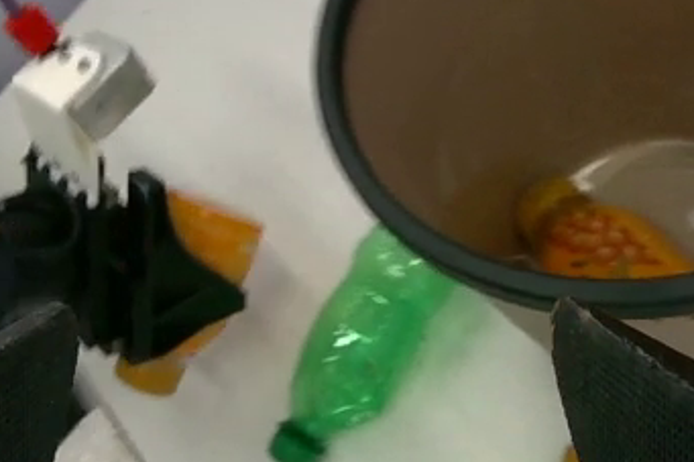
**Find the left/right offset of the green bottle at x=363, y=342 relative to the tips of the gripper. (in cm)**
right: 2.3 cm

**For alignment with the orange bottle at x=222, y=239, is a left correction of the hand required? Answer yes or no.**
yes

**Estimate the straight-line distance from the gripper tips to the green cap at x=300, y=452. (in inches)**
13.2 in

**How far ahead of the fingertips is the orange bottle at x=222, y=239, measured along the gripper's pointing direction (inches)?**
7.2 in

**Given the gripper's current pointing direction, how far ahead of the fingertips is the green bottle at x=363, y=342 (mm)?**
144 mm

